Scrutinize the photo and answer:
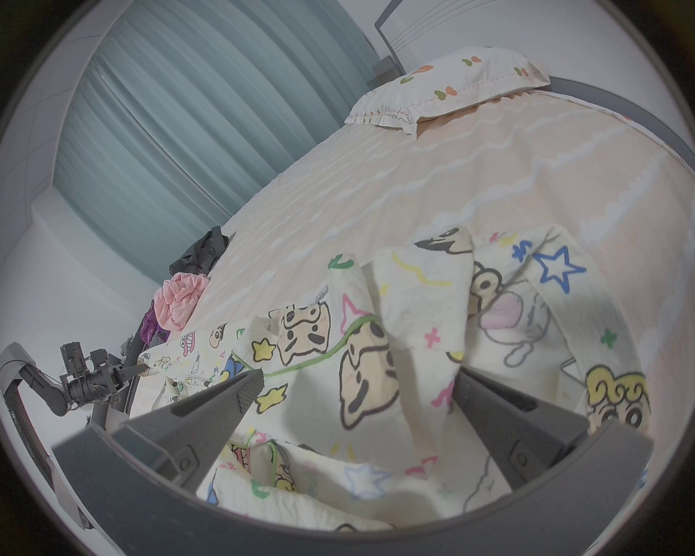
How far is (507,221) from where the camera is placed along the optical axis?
101 mm

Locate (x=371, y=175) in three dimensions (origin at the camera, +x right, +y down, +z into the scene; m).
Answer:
(0.036, -0.150, 0.251)

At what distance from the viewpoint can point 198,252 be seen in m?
0.53

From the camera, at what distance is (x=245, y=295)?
258mm

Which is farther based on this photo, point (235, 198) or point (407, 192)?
point (235, 198)

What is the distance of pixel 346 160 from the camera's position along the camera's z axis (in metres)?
0.37

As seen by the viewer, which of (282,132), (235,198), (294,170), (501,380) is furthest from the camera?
(235,198)

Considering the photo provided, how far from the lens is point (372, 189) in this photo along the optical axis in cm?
22.4

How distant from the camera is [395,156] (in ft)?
0.82

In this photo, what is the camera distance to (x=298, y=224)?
11.60 inches

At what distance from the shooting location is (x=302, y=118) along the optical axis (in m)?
1.04

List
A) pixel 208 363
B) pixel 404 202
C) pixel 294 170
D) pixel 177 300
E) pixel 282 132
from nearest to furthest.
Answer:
pixel 404 202, pixel 208 363, pixel 177 300, pixel 294 170, pixel 282 132

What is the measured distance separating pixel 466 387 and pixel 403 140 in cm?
36.1

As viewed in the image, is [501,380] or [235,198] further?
[235,198]

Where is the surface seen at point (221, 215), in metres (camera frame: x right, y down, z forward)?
(-1.123, -0.563, 1.427)

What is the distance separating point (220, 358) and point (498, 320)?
276 mm

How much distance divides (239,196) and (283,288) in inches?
61.88

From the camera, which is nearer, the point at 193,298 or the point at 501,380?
the point at 501,380

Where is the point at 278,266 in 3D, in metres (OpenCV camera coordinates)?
(-0.094, -0.017, 0.245)

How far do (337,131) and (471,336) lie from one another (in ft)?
3.67

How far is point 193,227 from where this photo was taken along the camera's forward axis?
1.44 m

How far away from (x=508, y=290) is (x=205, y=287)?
0.63 m

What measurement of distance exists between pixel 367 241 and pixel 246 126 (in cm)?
151.8
